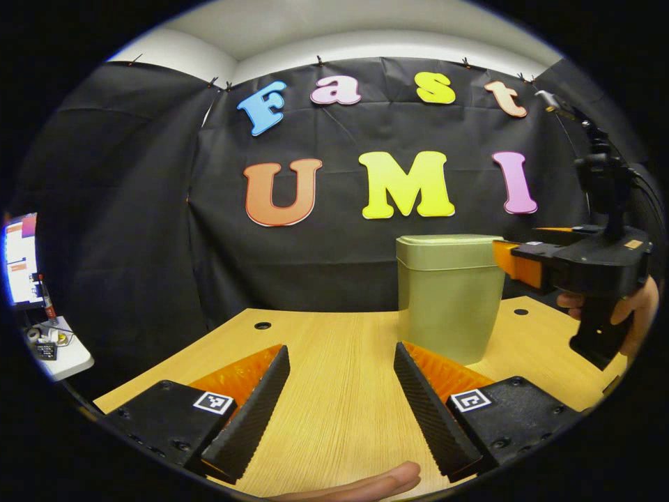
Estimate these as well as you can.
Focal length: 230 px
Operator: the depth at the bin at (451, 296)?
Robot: approximately 34 centimeters
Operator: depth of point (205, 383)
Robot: approximately 8 centimeters
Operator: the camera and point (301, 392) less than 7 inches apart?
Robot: nope
